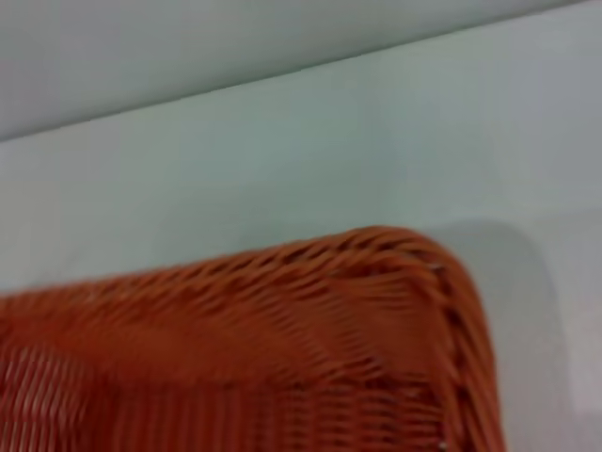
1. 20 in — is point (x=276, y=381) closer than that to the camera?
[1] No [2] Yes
2
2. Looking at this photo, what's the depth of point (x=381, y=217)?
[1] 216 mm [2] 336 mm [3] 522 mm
2
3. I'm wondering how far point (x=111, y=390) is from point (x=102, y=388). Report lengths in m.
0.006 m
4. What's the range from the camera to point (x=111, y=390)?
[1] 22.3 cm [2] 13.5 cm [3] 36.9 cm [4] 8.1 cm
3
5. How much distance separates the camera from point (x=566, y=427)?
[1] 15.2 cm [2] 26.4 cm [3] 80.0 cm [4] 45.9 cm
2
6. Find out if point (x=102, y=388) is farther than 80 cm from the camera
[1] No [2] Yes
1
